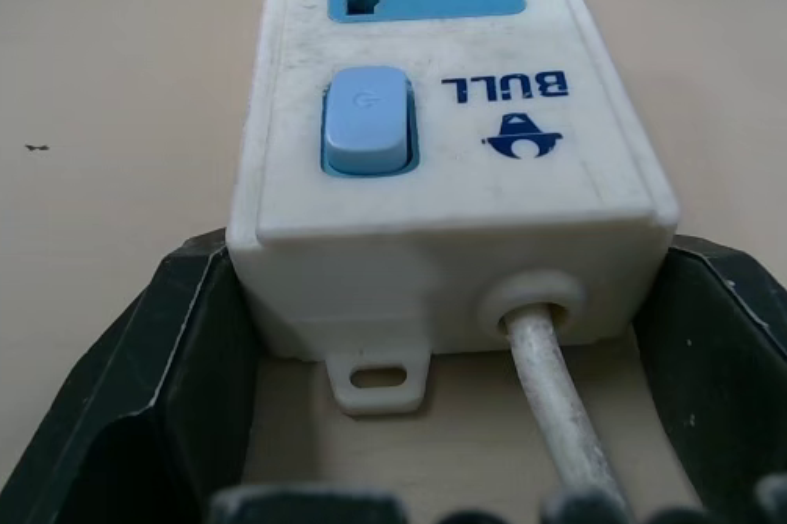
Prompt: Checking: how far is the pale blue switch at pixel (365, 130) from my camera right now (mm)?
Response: 76 millimeters

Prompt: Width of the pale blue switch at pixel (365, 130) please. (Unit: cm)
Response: 1.0 centimeters

